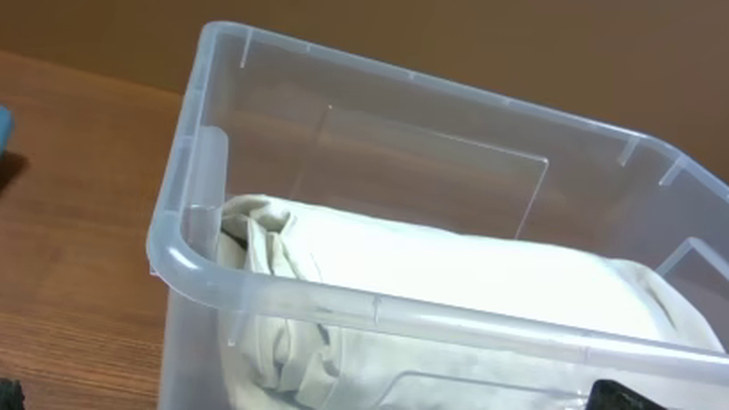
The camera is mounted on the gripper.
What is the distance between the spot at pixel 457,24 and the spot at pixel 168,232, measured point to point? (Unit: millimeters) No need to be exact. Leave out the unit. 483
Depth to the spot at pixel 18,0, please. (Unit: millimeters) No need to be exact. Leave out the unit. 518
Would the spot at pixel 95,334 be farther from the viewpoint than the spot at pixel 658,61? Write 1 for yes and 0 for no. 0
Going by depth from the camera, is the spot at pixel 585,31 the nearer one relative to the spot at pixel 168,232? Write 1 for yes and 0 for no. 0
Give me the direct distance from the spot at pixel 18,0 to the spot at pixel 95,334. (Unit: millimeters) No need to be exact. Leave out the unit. 387
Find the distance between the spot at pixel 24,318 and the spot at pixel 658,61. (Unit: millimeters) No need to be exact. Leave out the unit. 633
